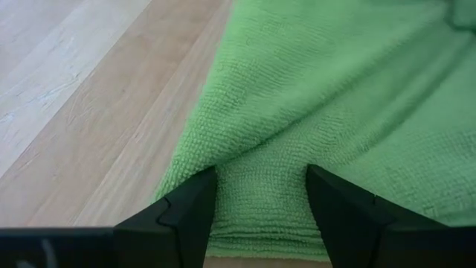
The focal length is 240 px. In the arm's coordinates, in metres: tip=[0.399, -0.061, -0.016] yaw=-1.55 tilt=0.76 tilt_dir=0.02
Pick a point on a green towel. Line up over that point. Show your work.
Green towel: pixel (339, 89)
Where the gripper would land: (262, 178)
Offset right in the image ≈ 0.040 m
Offset up in the image ≈ 0.042 m
Image right, in the arm's axes = (cos(yaw), sin(yaw)) = (cos(-1.55), sin(-1.55)) = (0.021, -1.000)
Image up, in the arm's axes = (-sin(yaw), cos(yaw)) = (1.000, 0.021)
Move = offset right × image right + offset up × image up = 0.040 × (0.021, -1.000) + 0.042 × (1.000, 0.021) = (0.043, -0.039) m
New position = tip + move = (0.399, -0.061) + (0.043, -0.039) = (0.442, -0.100) m
Length of the move = √(0.043² + (-0.039)²) = 0.058 m
Already lined up (within 0.02 m)? 0.058 ≥ 0.02, so no
